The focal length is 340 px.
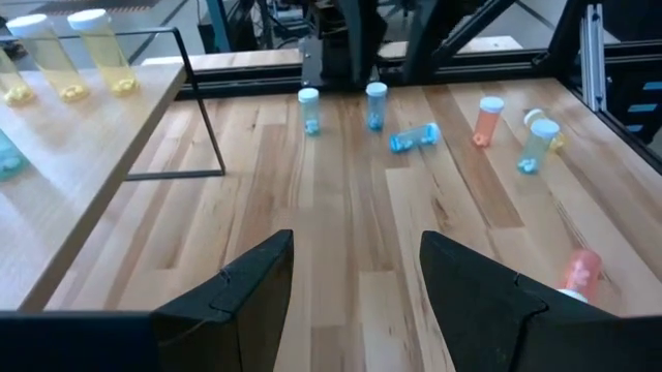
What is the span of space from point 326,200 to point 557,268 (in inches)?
9.25

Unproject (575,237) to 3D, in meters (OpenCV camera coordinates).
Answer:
(0.241, 0.048, 0.329)

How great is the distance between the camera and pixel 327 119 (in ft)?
1.633

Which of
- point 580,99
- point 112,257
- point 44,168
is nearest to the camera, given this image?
point 44,168

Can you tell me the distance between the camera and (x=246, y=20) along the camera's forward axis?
206.7 cm

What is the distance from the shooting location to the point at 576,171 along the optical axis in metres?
0.394

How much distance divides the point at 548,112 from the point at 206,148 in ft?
1.617

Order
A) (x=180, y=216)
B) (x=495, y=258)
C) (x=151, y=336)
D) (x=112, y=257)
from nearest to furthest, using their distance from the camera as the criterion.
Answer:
(x=151, y=336), (x=495, y=258), (x=112, y=257), (x=180, y=216)

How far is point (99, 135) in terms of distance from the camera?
24.0 cm

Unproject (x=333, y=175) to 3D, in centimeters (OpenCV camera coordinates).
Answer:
(0.0, -1.7, 41.2)

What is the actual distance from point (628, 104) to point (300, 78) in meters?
0.567

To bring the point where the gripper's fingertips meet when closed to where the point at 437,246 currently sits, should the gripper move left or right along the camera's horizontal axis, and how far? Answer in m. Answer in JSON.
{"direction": "right", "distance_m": 0.019}

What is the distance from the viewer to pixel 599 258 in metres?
0.290

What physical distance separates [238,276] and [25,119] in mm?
303

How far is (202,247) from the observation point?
0.344m

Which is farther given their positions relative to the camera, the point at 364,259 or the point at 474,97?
the point at 474,97

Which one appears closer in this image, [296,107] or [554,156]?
[554,156]

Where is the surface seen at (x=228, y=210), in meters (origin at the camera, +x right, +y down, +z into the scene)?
(-0.119, 0.024, 0.380)

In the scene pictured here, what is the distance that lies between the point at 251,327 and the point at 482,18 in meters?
0.553

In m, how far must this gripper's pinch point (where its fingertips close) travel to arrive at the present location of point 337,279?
0.211

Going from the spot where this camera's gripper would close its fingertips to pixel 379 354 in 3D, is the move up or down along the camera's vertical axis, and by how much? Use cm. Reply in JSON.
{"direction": "down", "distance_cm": 11.1}

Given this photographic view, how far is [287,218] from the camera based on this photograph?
0.366 metres

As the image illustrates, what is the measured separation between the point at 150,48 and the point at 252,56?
2.750 m

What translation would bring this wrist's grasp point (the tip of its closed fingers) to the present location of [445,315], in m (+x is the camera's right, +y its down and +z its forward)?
(0.020, 0.015, -0.020)

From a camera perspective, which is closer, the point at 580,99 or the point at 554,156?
the point at 554,156

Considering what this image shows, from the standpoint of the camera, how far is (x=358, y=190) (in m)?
0.391

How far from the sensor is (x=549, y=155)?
416 mm
